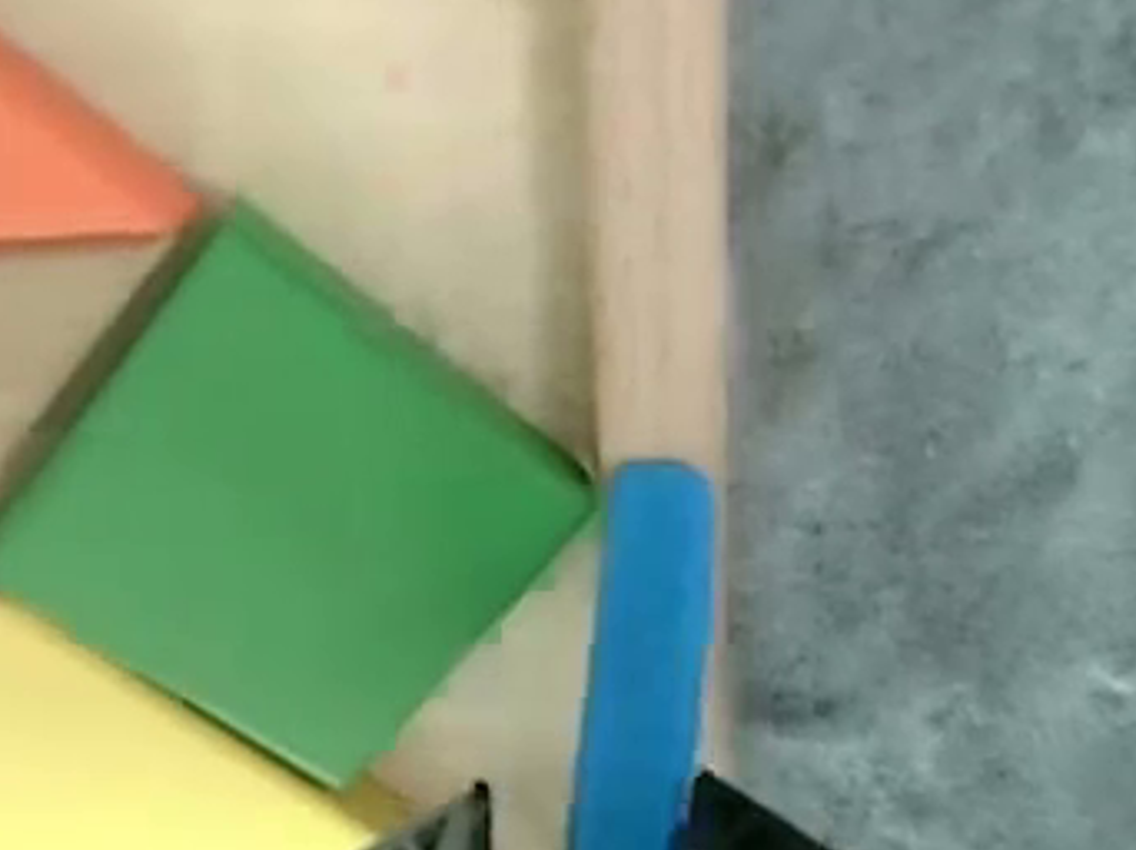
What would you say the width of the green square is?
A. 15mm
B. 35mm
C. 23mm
B
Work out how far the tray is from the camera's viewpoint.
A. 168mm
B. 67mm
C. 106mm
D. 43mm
C
